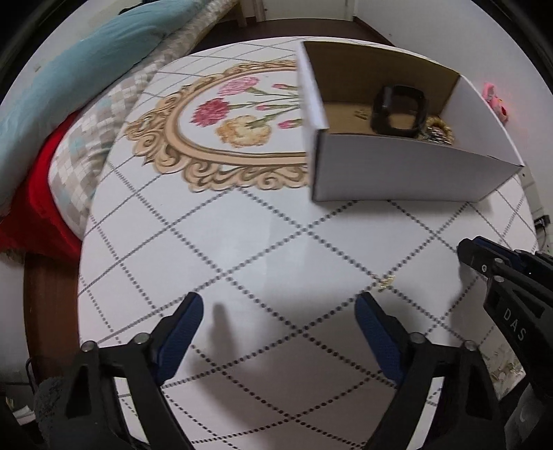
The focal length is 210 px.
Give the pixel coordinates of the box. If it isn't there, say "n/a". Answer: [397, 173]
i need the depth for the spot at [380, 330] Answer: The camera sees the spot at [380, 330] at a depth of 0.079 m.
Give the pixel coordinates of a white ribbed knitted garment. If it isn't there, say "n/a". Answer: n/a
